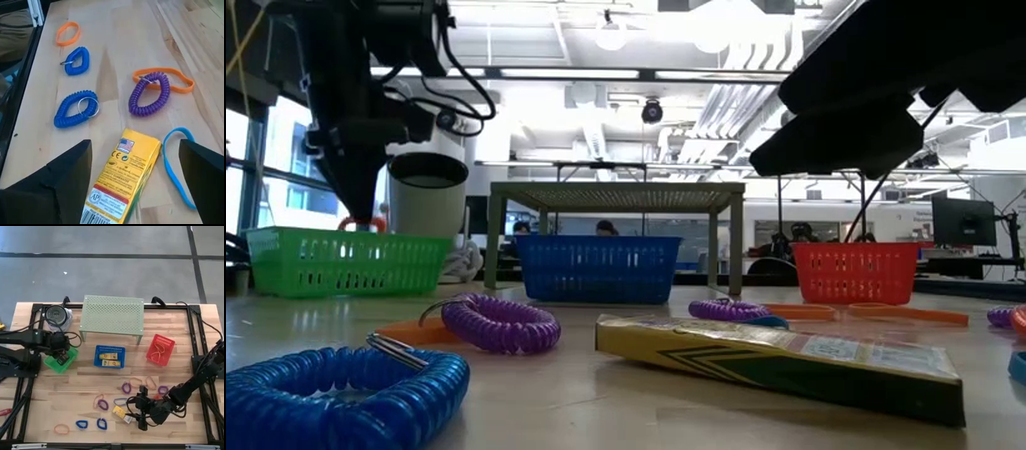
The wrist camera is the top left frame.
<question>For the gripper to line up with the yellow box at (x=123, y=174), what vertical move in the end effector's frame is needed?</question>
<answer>down: 5.5 cm</answer>
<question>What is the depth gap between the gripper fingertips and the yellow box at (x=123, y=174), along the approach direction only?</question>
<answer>4.6 cm</answer>
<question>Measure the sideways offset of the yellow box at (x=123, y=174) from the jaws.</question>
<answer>left: 0.9 cm</answer>
